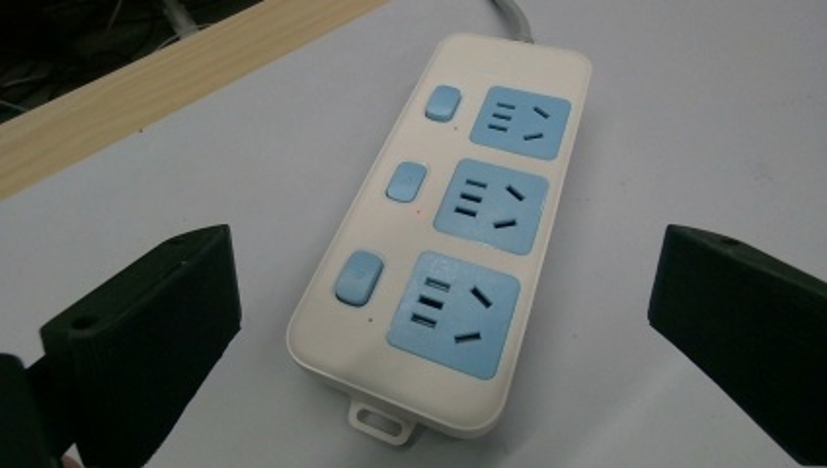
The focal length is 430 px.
1. If the blue switch located at [359, 273] were nudged slightly to the right from the camera's view, would the blue switch located at [359, 273] and the wooden strip located at [59, 133] end up closer together or further apart?
further apart
2. If a background remover erased everything farther away than the nearer of the power strip located at [408, 322] and the wooden strip located at [59, 133], would the power strip located at [408, 322] be erased?
no
3. If paint floods the photo upward from the bottom, does the wooden strip located at [59, 133] stay clear of it longer than the blue switch located at [359, 273]?
yes
4. If the wooden strip located at [59, 133] gets picked up only if it is not farther from the camera than the blue switch located at [359, 273], does the wooden strip located at [59, 133] get picked up?
no
5. Compared with the spot now at the image centre, does the wooden strip located at [59, 133] slip out of the picture earlier or later when the camera turns left?
later
6. Answer true or false: the power strip located at [408, 322] would be the shorter one if set beside the blue switch located at [359, 273].
false
